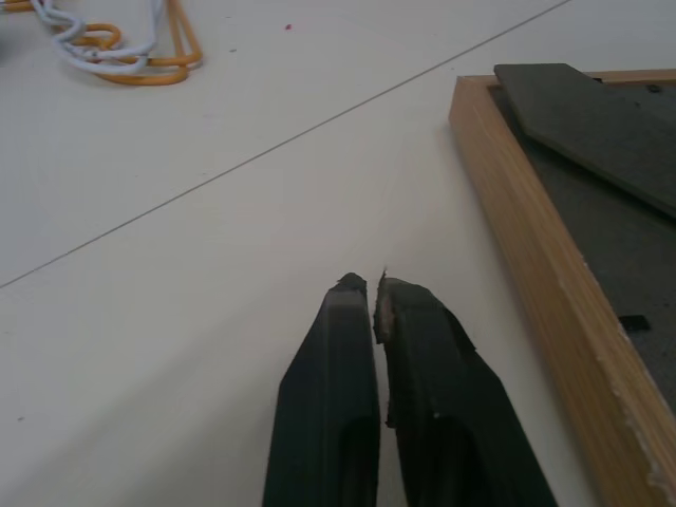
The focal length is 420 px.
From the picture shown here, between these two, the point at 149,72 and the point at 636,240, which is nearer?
the point at 636,240

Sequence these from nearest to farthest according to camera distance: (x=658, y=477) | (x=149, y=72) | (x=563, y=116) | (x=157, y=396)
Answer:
(x=658, y=477), (x=157, y=396), (x=563, y=116), (x=149, y=72)

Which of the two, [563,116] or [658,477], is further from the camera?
[563,116]

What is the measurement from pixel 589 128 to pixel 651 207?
0.037 metres

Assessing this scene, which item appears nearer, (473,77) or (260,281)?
(260,281)

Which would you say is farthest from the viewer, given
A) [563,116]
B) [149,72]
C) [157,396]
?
[149,72]

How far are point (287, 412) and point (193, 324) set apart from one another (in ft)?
0.208

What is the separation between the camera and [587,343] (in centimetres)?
9.4

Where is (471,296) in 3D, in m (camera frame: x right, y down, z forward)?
(0.040, 0.012, 0.125)

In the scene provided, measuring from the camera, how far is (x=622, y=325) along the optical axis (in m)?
0.095

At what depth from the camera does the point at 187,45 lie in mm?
218

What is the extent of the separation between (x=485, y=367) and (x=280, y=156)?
11.9 centimetres

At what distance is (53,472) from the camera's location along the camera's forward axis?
95 millimetres

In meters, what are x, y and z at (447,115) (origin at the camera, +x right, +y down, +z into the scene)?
(0.047, -0.060, 0.178)

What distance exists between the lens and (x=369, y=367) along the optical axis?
0.218 ft

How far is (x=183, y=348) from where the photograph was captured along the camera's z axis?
0.113 meters

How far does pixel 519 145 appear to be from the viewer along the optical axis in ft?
0.455

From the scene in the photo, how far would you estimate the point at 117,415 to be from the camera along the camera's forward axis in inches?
4.05

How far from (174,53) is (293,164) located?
11.1cm

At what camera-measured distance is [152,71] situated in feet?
0.663

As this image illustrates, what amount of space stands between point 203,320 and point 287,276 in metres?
0.028

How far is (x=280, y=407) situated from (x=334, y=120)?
0.451 feet

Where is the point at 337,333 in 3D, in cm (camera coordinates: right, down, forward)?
(0.0, 1.4, 7.4)
